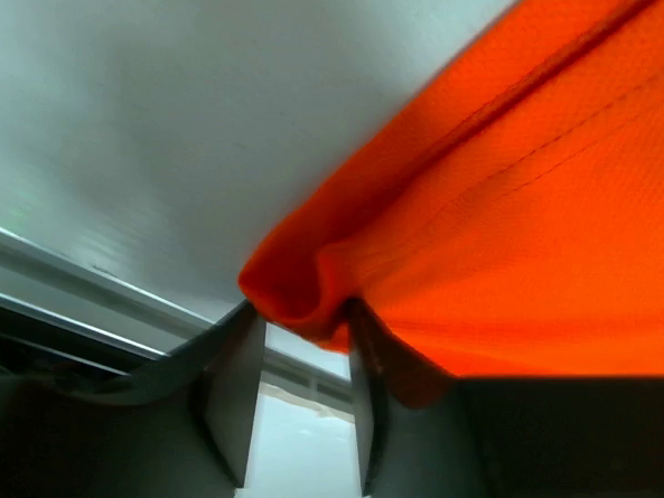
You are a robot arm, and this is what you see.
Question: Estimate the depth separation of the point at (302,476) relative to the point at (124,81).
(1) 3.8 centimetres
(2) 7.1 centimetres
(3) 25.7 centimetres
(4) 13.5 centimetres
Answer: 3

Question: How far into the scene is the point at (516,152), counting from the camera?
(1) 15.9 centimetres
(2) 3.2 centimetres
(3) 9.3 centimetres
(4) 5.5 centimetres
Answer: 3

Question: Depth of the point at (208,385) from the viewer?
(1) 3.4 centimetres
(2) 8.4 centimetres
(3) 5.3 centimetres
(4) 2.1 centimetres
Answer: 2

